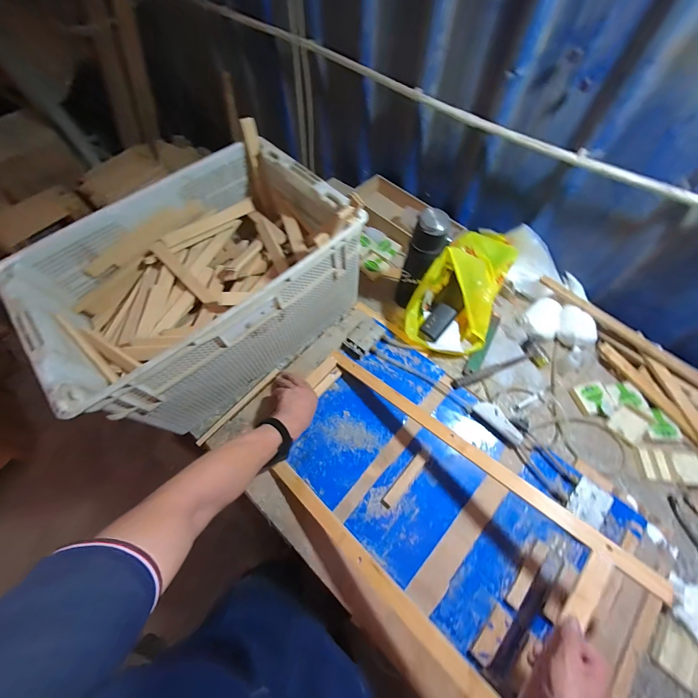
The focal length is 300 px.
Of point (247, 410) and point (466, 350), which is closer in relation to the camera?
point (247, 410)

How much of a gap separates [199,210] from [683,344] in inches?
49.75

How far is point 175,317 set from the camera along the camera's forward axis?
27.42 inches

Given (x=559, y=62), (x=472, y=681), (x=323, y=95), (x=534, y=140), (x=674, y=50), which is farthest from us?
(x=323, y=95)

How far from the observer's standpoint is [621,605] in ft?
1.795

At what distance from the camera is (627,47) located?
1.741ft

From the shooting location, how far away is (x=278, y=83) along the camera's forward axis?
3.806 ft

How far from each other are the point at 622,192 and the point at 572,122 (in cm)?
18.8

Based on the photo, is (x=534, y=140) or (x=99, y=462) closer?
(x=534, y=140)

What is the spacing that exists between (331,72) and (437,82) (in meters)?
0.447

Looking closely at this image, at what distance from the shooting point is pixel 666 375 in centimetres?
75.0

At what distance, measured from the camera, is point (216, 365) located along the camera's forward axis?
24.04 inches

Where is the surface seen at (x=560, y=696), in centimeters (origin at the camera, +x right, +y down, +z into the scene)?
(25.0, 41.0, 35.8)

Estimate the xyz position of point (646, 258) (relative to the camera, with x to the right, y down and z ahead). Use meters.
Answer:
(0.692, -0.209, 0.704)

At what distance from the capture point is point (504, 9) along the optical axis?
59.3 centimetres

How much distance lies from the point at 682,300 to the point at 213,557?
1.973 meters

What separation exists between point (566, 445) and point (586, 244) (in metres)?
0.512

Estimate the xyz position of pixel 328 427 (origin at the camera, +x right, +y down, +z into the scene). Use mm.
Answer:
(-48, 185, 714)

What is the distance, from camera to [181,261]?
29.81 inches

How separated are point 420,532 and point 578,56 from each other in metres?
0.978

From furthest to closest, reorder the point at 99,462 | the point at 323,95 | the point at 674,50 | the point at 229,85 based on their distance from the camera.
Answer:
the point at 99,462
the point at 229,85
the point at 323,95
the point at 674,50

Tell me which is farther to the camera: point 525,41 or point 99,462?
point 99,462

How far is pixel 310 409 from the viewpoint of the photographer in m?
0.655
